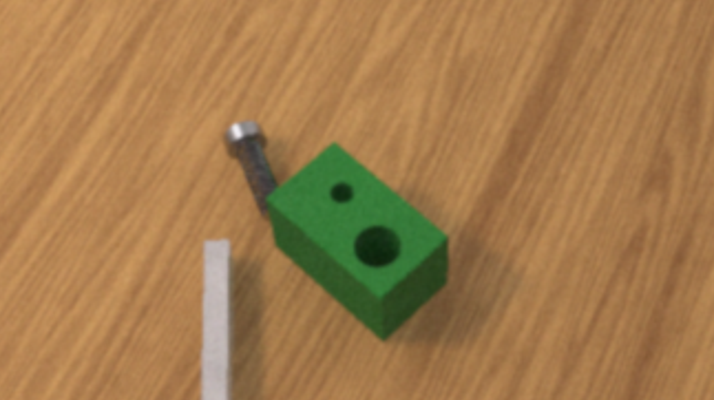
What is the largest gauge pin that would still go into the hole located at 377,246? About 0.019 meters.
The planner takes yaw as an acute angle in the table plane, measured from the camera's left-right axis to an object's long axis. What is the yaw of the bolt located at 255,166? About 69°.
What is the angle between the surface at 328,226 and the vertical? About 90°.
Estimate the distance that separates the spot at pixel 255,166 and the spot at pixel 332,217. About 0.060 meters.
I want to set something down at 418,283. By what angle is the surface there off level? About 90°.
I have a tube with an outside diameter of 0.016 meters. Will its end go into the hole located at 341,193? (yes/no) No.
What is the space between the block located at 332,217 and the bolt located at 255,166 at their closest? About 0.005 meters.
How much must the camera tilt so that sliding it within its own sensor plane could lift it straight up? About 59°.
